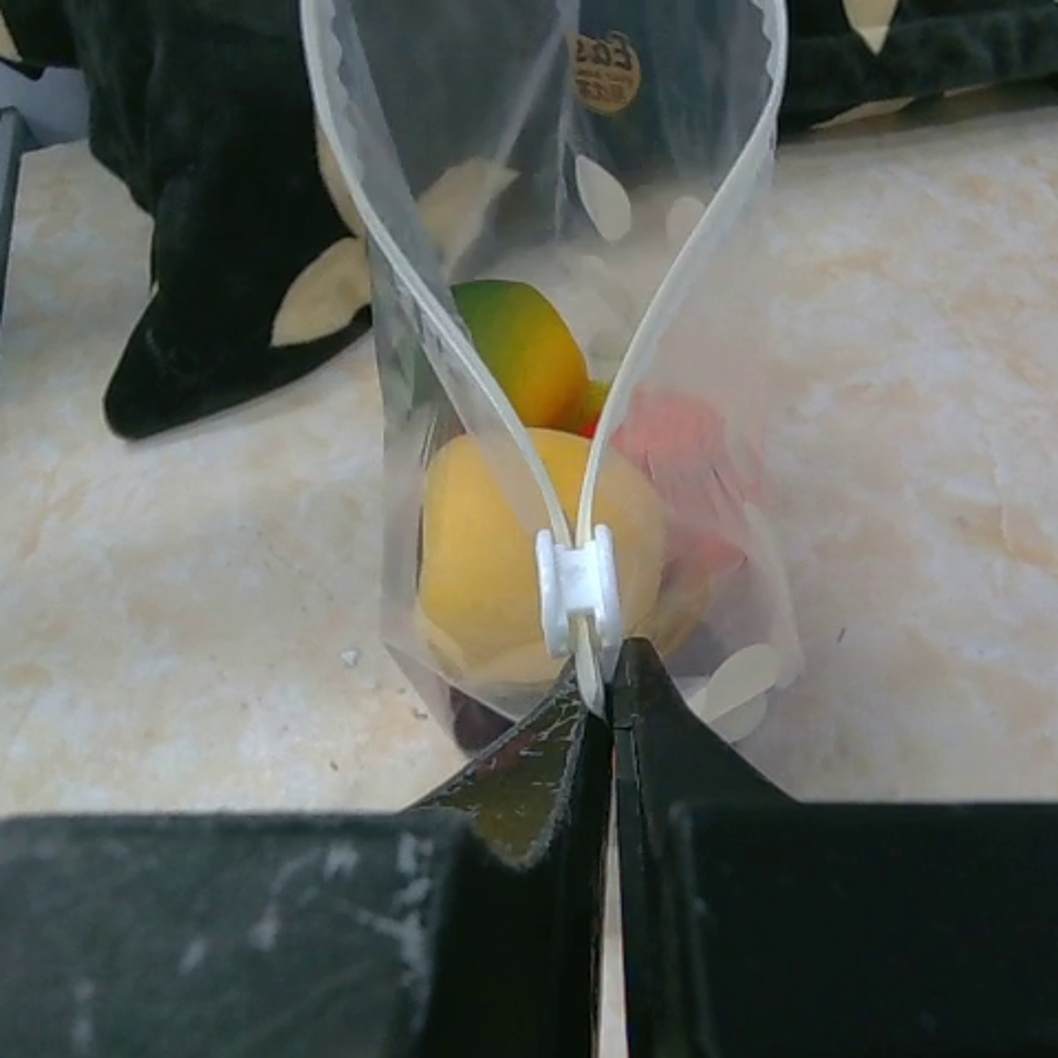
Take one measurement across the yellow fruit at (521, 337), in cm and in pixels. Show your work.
Physical size ≈ 5.1 cm
Opposite edges: (486, 280), (572, 418)
Size in the image = sqrt((572 - 486)^2 + (418 - 280)^2) = 163 px
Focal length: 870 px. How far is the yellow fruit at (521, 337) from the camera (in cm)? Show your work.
Distance = focal length * physical size / size in the image = 870 * 5.1 / 163 = 27.2 cm
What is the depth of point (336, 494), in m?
0.419
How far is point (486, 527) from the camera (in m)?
0.192
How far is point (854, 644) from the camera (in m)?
0.355
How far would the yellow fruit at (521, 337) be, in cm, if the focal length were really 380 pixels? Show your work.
Distance = focal length * physical size / size in the image = 380 * 5.1 / 163 = 11.9 cm
